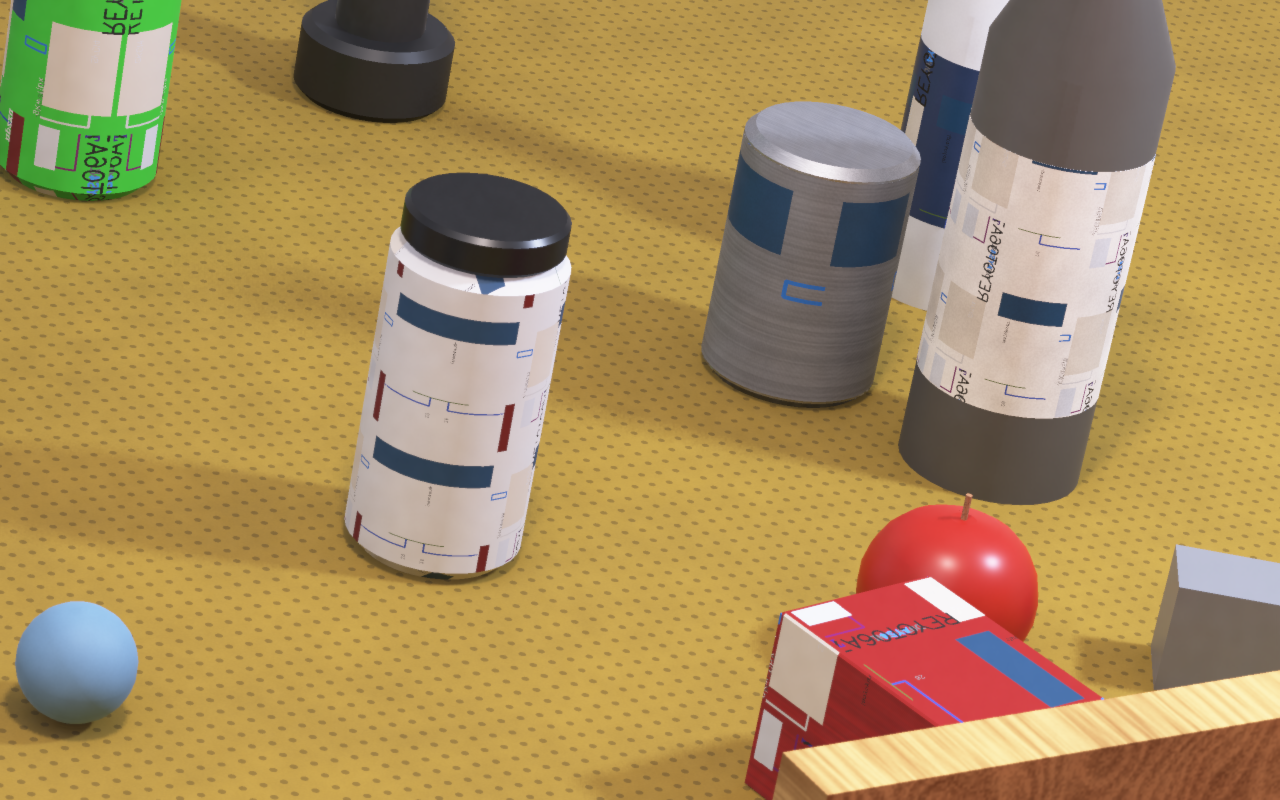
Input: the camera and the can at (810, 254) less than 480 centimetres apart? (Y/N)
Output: Y.
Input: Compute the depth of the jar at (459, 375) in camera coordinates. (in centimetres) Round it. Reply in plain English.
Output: The depth of the jar at (459, 375) is 187 centimetres.
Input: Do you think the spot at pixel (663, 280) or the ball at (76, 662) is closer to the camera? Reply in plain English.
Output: Looking at the spot at pixel (663, 280) and the ball at (76, 662), what sits nearer the lens is the ball at (76, 662).
